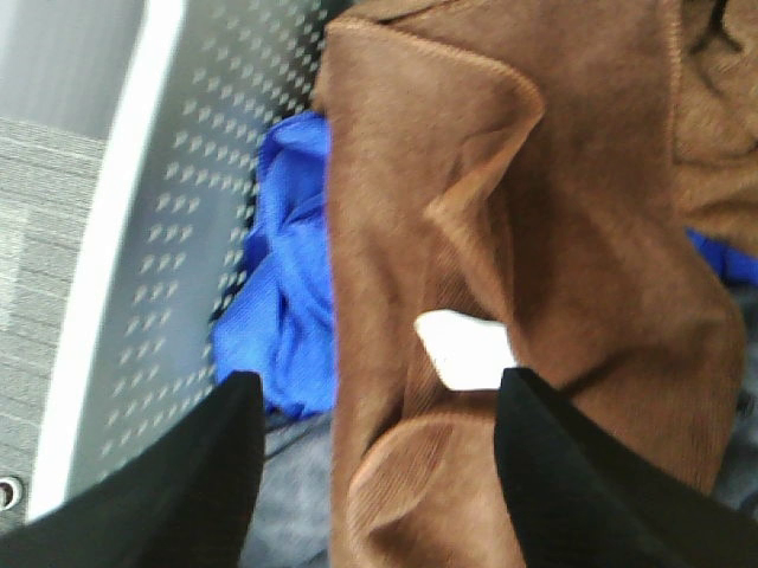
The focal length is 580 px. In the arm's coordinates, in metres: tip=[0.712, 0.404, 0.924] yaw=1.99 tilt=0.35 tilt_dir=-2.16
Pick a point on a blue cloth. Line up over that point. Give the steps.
Blue cloth: at (284, 295)
Where the gripper would land: (415, 339)
Error right in the image ≈ -0.062 m
Error up in the image ≈ 0.007 m
Image right, in the arm's axes = (cos(yaw), sin(yaw)) = (cos(1.99), sin(1.99)) = (-0.407, 0.913)
Image up, in the arm's axes = (-sin(yaw), cos(yaw)) = (-0.913, -0.407)
Move = error right × image right + error up × image up = -0.062 × (-0.407, 0.913) + 0.007 × (-0.913, -0.407) = (0.019, -0.059) m
Goal = tip + move = (0.712, 0.404) + (0.019, -0.059) = (0.731, 0.345) m
Length of the move = √(0.019² + (-0.059)²) = 0.062 m
Lined up before moving (within 0.02 m)? 0.062 ≥ 0.02, so no
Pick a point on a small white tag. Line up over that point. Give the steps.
Small white tag: at (464, 348)
Where the gripper would land: (415, 339)
Error right in the image ≈ 0.017 m
Error up in the image ≈ -0.001 m
Image right, in the arm's axes = (cos(yaw), sin(yaw)) = (cos(1.99), sin(1.99)) = (-0.407, 0.913)
Image up, in the arm's axes = (-sin(yaw), cos(yaw)) = (-0.913, -0.407)
Move = error right × image right + error up × image up = 0.017 × (-0.407, 0.913) + (-0.001) × (-0.913, -0.407) = (-0.006, 0.016) m
Goal = tip + move = (0.712, 0.404) + (-0.006, 0.016) = (0.706, 0.420) m
Length of the move = √((-0.006)² + 0.016²) = 0.017 m
Lined up before moving (within 0.02 m)? 0.017 < 0.02, so yes
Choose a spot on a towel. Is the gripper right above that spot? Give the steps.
Towel: at (475, 201)
Where the gripper would land: (415, 339)
Error right in the image ≈ 0.019 m
Error up in the image ≈ 0.044 m
Image right, in the arm's axes = (cos(yaw), sin(yaw)) = (cos(1.99), sin(1.99)) = (-0.407, 0.913)
Image up, in the arm's axes = (-sin(yaw), cos(yaw)) = (-0.913, -0.407)
Move = error right × image right + error up × image up = 0.019 × (-0.407, 0.913) + 0.044 × (-0.913, -0.407) = (-0.048, -0.001) m
Goal = tip + move = (0.712, 0.404) + (-0.048, -0.001) = (0.664, 0.403) m
Length of the move = √((-0.048)² + (-0.001)²) = 0.048 m
Lined up (within 0.02 m)? 0.048 ≥ 0.02, so no
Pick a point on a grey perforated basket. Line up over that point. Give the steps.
Grey perforated basket: at (201, 201)
Where the gripper would land: (415, 339)
Error right in the image ≈ -0.079 m
Error up in the image ≈ 0.045 m
Image right, in the arm's axes = (cos(yaw), sin(yaw)) = (cos(1.99), sin(1.99)) = (-0.407, 0.913)
Image up, in the arm's axes = (-sin(yaw), cos(yaw)) = (-0.913, -0.407)
Move = error right × image right + error up × image up = -0.079 × (-0.407, 0.913) + 0.045 × (-0.913, -0.407) = (-0.009, -0.090) m
Goal = tip + move = (0.712, 0.404) + (-0.009, -0.090) = (0.703, 0.314) m
Length of the move = √((-0.009)² + (-0.090)²) = 0.090 m
Lined up before moving (within 0.02 m)? 0.090 ≥ 0.02, so no
